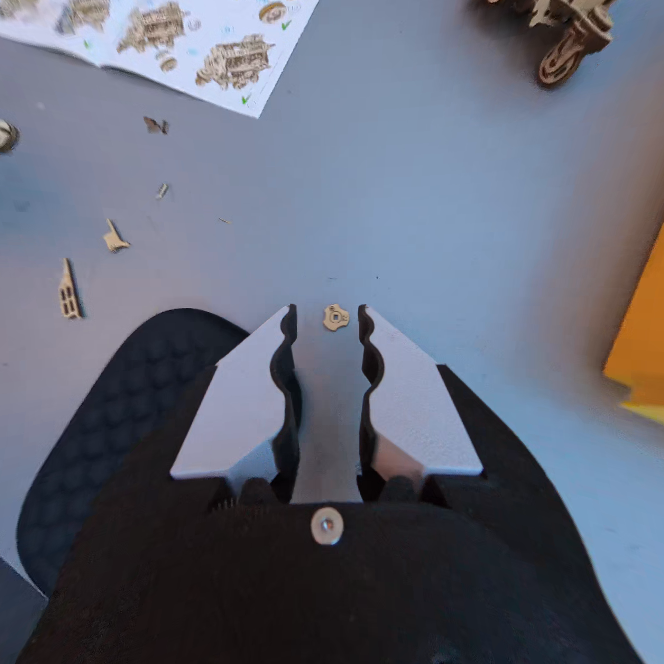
Question: At what distance from the camera does the spot at (208, 442) appear?
Answer: Around 6.9 cm.

Question: How far apart are the spot at (379, 236) and the spot at (52, 333) in real space, point to point?
Answer: Around 24.1 cm.

Question: Who is nearer to the camera, the spot at (509, 215) or the spot at (380, 447)?
Answer: The spot at (380, 447).

Question: How far from the camera would you say the spot at (379, 236) is?
Answer: Around 18.2 cm.

Question: From where this photo was taken, how far away is the spot at (630, 460)?
Answer: Around 14.6 cm.

Question: How far is the spot at (52, 333) from me, looking through this camera?
Answer: Around 20.0 cm.

Question: Let me know the depth of the spot at (160, 434).
Answer: Around 7.1 cm.

